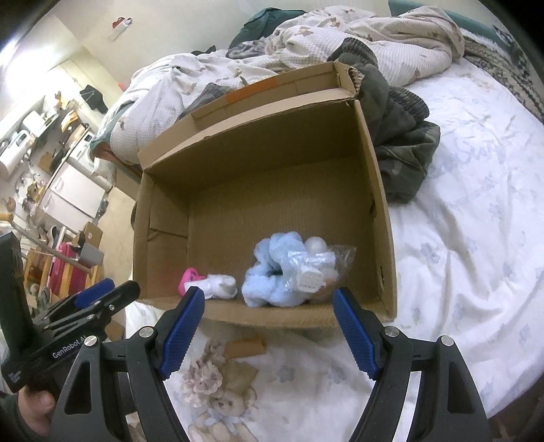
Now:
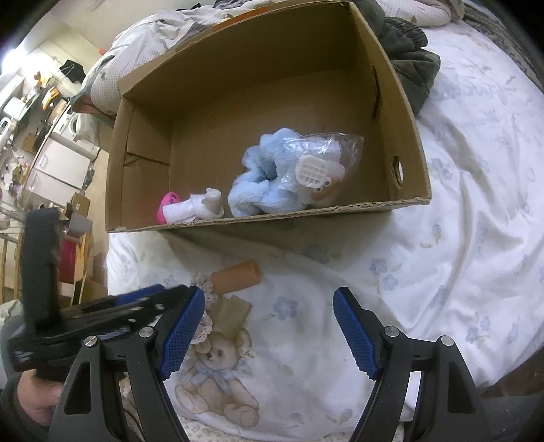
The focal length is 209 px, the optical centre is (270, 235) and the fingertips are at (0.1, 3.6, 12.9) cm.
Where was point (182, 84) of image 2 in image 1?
[199, 168]
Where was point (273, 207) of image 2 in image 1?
[278, 302]
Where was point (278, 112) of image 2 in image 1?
[288, 203]
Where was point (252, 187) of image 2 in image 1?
[262, 285]
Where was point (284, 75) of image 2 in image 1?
[293, 164]
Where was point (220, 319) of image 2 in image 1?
[231, 377]
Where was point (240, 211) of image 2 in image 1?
[252, 302]
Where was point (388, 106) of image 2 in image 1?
[377, 220]
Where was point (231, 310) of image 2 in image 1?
[240, 372]
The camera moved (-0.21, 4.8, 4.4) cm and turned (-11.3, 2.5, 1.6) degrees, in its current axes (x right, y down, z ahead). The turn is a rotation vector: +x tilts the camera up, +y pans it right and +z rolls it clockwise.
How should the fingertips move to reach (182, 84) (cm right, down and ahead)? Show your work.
In image 1: (199, 168)
Lens distortion: too large to triangulate
Depth by eye ≈ 19.1 cm
Right of the camera ≈ -10.8 cm
Down from the camera ≈ -18.7 cm
Offset = (right, down, depth) - fingertips = (-10.8, -18.7, 19.1) - (0.1, 3.6, 12.9) = (-10.9, -22.3, 6.2) cm
If I closed now, would that point be between the fingertips? no
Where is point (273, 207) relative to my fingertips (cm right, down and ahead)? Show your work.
In image 1: (278, 302)
Lens distortion: small
Without the rotation = (278, 302) rotated by (11.3, -2.5, -1.6) degrees = (270, 259)
Shift in y = 259 - 207 = 52 px
Pixels from centre = 259 - 235 = 24 px
Depth = (focal length × move down - pixels from centre × move ahead) / shift = (209 × 4.8 - 24 × 4.4) / 52 = (1003.2 - 105.6) / 52 = 897.6 / 52 = 17.3 cm
Right of the camera = (x - centre x) × depth / focal length = (273 - 270) × 17.3 / 209 = 0.2 cm
Down from the camera = (y - centre y) × depth / focal length = (207 - 235) × 17.3 / 209 = -2.3 cm
Offset = (right, down, depth) - fingertips = (0.2, -2.3, 17.3) - (0.1, 3.6, 12.9) = (0.1, -5.9, 4.4) cm
If I closed now, would that point be between the fingertips? no
